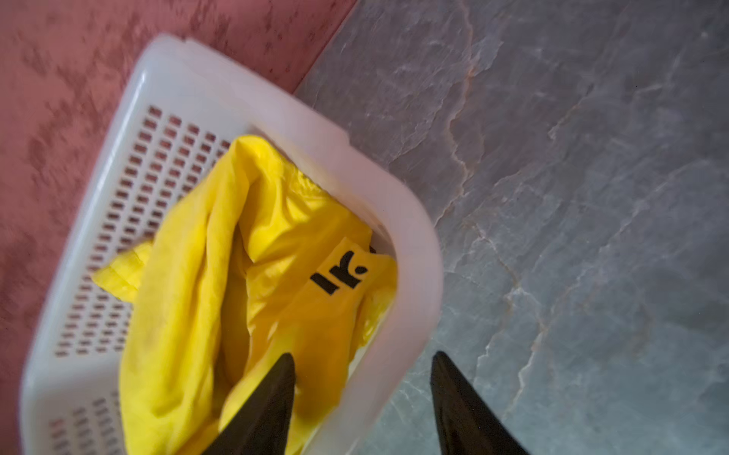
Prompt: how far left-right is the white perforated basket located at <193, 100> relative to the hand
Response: For the fingers to line up with the white perforated basket located at <193, 100>, the hand should shift 11.7 cm to the left.

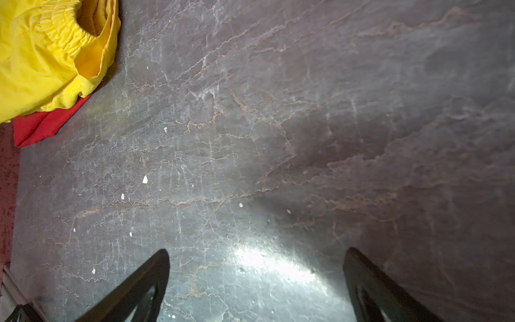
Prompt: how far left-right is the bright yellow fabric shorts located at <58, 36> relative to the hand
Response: For the fingers to line up with the bright yellow fabric shorts located at <58, 36>, the hand should shift 23.6 cm to the left.

